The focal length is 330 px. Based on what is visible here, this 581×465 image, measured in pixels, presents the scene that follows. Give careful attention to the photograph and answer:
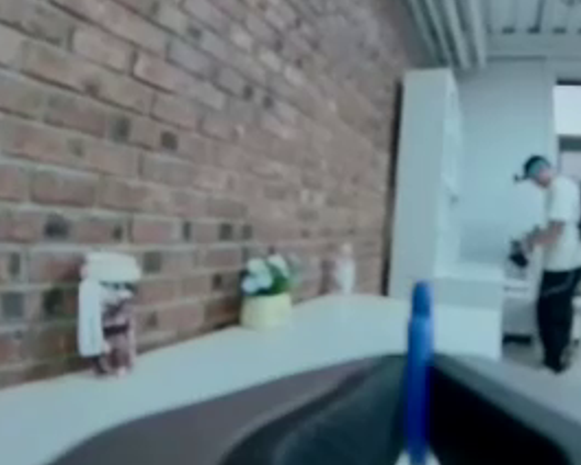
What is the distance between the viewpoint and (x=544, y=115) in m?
2.08

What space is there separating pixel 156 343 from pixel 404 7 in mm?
2066

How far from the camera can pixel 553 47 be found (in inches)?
77.50

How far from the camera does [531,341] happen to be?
87.82 inches

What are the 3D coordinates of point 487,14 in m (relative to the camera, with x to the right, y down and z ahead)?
(1.529, -1.847, 2.041)

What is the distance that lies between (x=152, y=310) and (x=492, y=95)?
2.86 metres

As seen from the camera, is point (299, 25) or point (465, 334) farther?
point (299, 25)

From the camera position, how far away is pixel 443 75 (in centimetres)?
149.0

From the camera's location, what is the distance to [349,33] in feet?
3.85

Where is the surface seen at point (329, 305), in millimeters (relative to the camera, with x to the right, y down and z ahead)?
(118, 234, 1052)

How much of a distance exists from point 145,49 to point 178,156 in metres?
0.21

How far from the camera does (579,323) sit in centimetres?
189.6

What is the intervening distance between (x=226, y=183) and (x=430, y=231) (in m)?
1.13

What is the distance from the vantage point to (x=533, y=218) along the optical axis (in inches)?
84.15

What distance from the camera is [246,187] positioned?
856 millimetres

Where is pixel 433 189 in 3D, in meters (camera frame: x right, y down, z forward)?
(0.701, -0.210, 1.532)

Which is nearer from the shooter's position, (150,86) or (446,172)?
(150,86)

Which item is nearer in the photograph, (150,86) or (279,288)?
(150,86)

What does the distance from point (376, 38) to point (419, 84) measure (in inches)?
14.59

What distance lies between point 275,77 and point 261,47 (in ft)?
0.30

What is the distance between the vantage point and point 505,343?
2.34 meters

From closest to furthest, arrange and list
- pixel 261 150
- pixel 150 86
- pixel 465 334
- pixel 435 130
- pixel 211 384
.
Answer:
pixel 211 384 → pixel 150 86 → pixel 465 334 → pixel 261 150 → pixel 435 130

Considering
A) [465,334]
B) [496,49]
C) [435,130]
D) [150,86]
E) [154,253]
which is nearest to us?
[150,86]
